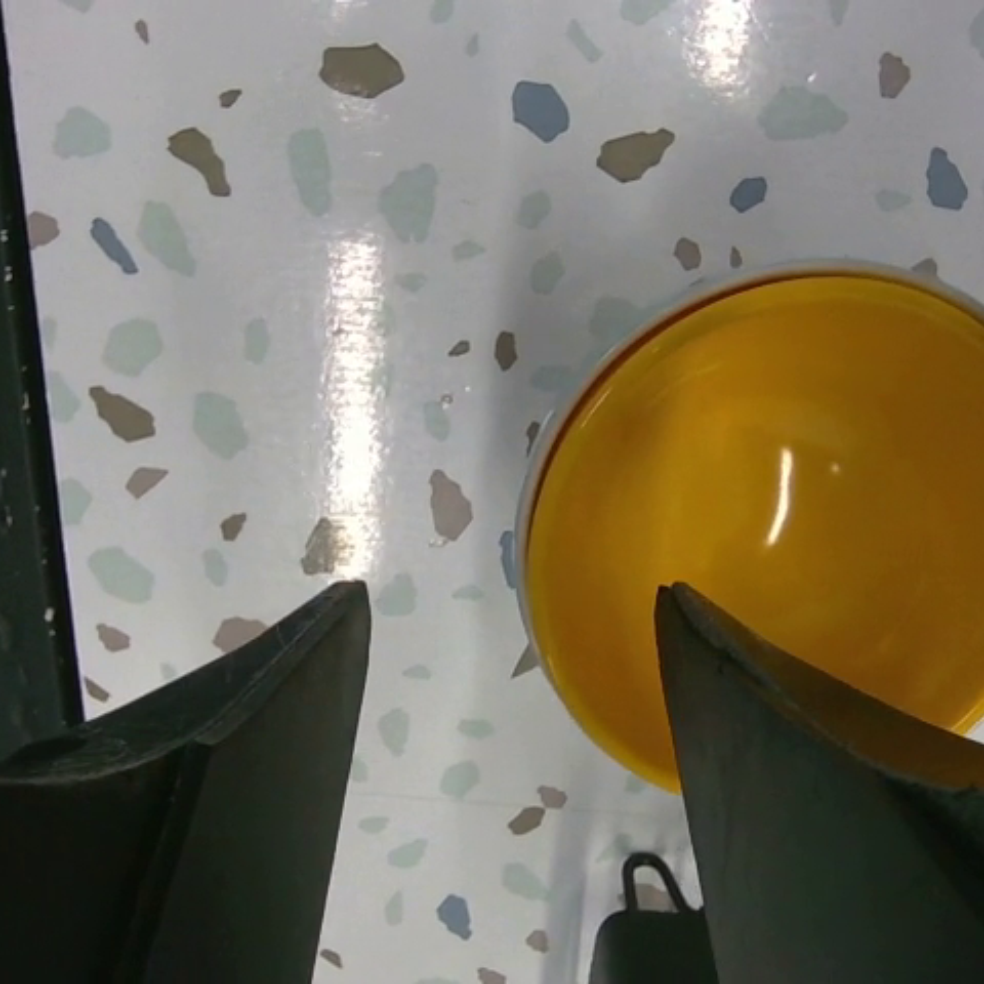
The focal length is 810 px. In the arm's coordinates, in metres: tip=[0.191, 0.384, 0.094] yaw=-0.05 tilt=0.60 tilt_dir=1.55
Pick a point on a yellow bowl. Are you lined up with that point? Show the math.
Yellow bowl: pixel (808, 445)
Where the gripper would land if lowered vertically: (510, 574)
Gap right in the image: about 0.067 m
Gap up in the image: about 0.020 m
Image right, in the arm's axes = (cos(yaw), sin(yaw)) = (cos(-0.05), sin(-0.05)) = (0.999, -0.050)
Image up, in the arm's axes = (-sin(yaw), cos(yaw)) = (0.050, 0.999)
Move = gap right * image right + gap up * image up = 0.067 * (0.999, -0.050) + 0.020 * (0.050, 0.999) = (0.068, 0.017) m
New position = tip + move = (0.191, 0.384) + (0.068, 0.017) = (0.259, 0.401) m
Length of the move = sqrt(0.068^2 + 0.017^2) = 0.070 m
Lined up (within 0.02 m)? 0.070 >= 0.02, so no
